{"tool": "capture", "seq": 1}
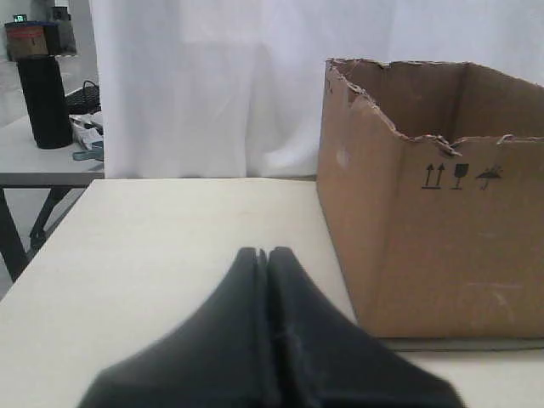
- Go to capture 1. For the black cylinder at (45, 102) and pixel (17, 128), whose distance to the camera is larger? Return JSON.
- {"result": "pixel (17, 128)"}
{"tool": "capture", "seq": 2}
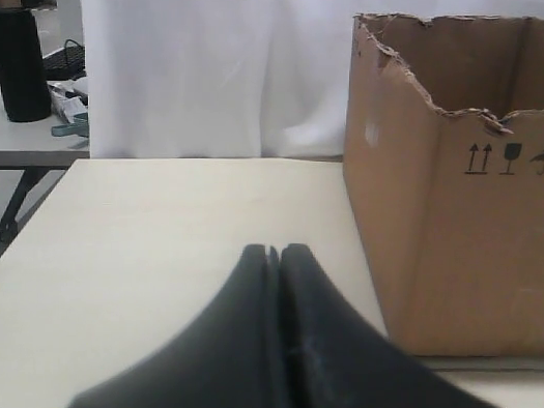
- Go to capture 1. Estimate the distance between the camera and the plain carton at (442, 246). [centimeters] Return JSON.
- {"result_cm": 32.0}
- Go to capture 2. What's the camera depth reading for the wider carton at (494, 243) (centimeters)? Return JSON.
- {"result_cm": 31.6}
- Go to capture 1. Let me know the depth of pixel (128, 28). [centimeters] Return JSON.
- {"result_cm": 59.9}
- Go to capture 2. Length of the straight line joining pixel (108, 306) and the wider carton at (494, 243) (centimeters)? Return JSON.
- {"result_cm": 30.9}
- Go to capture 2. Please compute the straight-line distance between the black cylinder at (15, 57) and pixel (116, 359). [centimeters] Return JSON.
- {"result_cm": 71.9}
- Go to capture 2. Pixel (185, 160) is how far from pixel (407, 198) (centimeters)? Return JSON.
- {"result_cm": 42.1}
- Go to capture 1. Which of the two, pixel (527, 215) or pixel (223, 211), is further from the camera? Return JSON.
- {"result": "pixel (223, 211)"}
